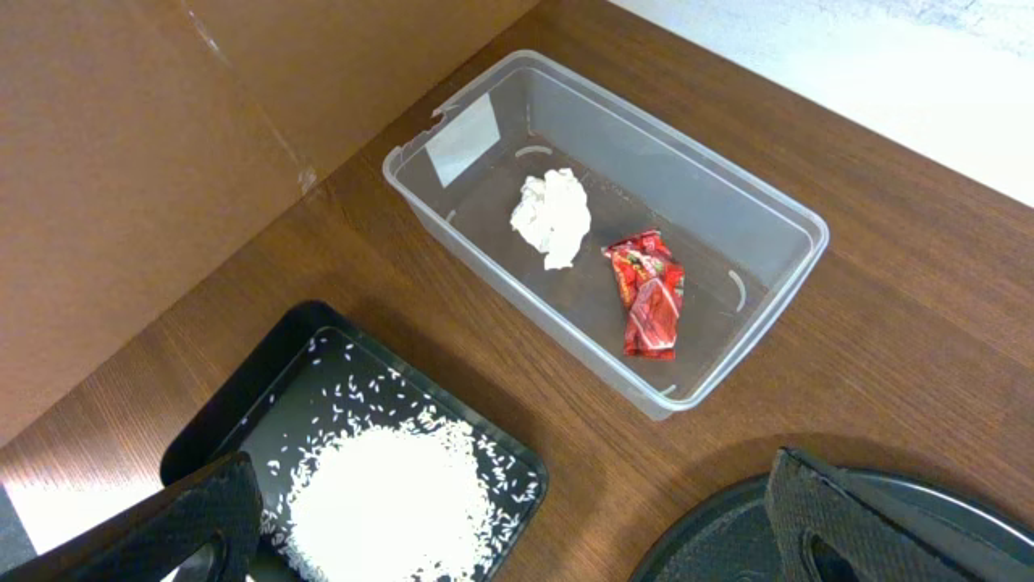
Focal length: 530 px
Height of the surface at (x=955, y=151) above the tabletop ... 0.018 metres
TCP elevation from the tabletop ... 0.333 metres
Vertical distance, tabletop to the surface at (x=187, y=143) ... 0.130 metres
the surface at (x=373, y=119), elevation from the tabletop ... 0.023 metres
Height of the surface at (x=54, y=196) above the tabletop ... 0.159 metres
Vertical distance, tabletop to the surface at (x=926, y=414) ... 0.000 metres
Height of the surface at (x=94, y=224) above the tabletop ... 0.121 metres
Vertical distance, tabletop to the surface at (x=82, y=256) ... 0.105 metres
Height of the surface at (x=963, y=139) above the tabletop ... 0.032 metres
